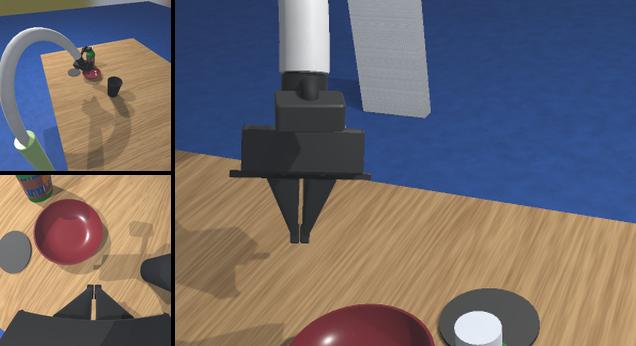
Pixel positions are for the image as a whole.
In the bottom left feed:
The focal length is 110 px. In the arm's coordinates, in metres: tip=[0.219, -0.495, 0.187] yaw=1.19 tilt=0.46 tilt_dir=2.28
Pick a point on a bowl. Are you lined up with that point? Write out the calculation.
Bowl: pixel (68, 232)
Where the gripper would land: (84, 277)
Offset right in the image ≈ -0.036 m
Offset up in the image ≈ 0.092 m
Image right, in the arm's axes = (cos(yaw), sin(yaw)) = (cos(1.19), sin(1.19)) = (0.372, 0.928)
Image up, in the arm's axes = (-sin(yaw), cos(yaw)) = (-0.928, 0.372)
Move = offset right * image right + offset up * image up = -0.036 * (0.372, 0.928) + 0.092 * (-0.928, 0.372) = (-0.099, 0.001) m
New position = tip + move = (0.219, -0.495) + (-0.099, 0.001) = (0.120, -0.494) m
Length of the move = sqrt((-0.099)^2 + 0.001^2) = 0.099 m
Lined up (within 0.02 m)? 0.099 >= 0.02, so no
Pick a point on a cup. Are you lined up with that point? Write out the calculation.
Cup: pixel (162, 271)
Where the gripper would land: (84, 277)
Offset right in the image ≈ 0.129 m
Offset up in the image ≈ 0.016 m
Image right, in the arm's axes = (cos(yaw), sin(yaw)) = (cos(1.19), sin(1.19)) = (0.372, 0.928)
Image up, in the arm's axes = (-sin(yaw), cos(yaw)) = (-0.928, 0.372)
Move = offset right * image right + offset up * image up = 0.129 * (0.372, 0.928) + 0.016 * (-0.928, 0.372) = (0.033, 0.126) m
New position = tip + move = (0.219, -0.495) + (0.033, 0.126) = (0.252, -0.369) m
Length of the move = sqrt(0.033^2 + 0.126^2) = 0.130 m
Lined up (within 0.02 m)? 0.130 >= 0.02, so no
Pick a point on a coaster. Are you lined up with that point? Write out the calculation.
Coaster: pixel (13, 252)
Where the gripper would land: (84, 277)
Offset right in the image ≈ -0.155 m
Offset up in the image ≈ 0.051 m
Image right, in the arm's axes = (cos(yaw), sin(yaw)) = (cos(1.19), sin(1.19)) = (0.372, 0.928)
Image up, in the arm's axes = (-sin(yaw), cos(yaw)) = (-0.928, 0.372)
Move = offset right * image right + offset up * image up = -0.155 * (0.372, 0.928) + 0.051 * (-0.928, 0.372) = (-0.105, -0.125) m
New position = tip + move = (0.219, -0.495) + (-0.105, -0.125) = (0.114, -0.620) m
Length of the move = sqrt((-0.105)^2 + (-0.125)^2) = 0.163 m
Lined up (within 0.02 m)? 0.163 >= 0.02, so no
